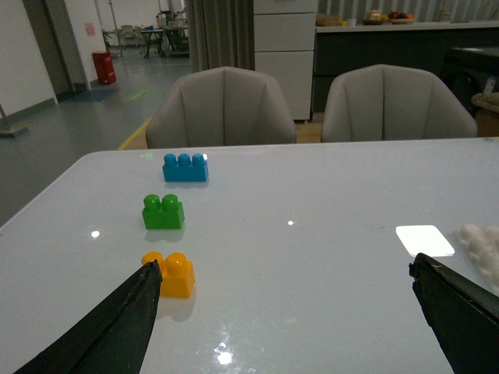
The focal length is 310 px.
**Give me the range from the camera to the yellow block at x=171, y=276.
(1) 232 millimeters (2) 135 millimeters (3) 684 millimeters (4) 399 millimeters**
4

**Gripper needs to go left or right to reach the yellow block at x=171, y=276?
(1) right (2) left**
2

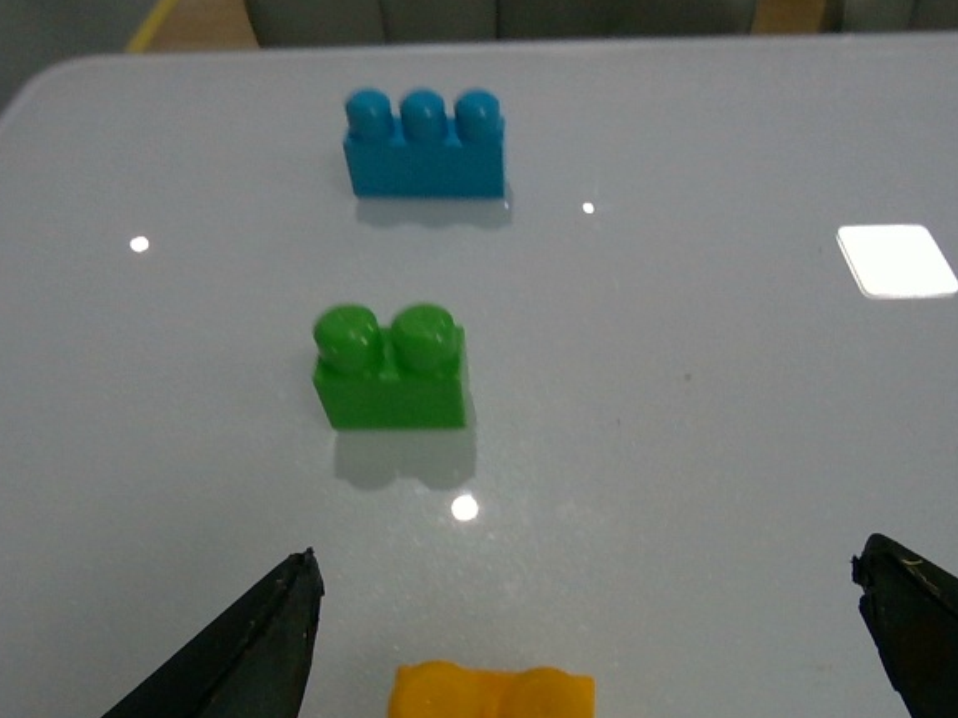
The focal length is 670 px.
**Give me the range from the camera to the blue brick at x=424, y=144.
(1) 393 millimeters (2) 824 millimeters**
1

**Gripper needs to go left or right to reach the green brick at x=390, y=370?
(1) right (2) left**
2

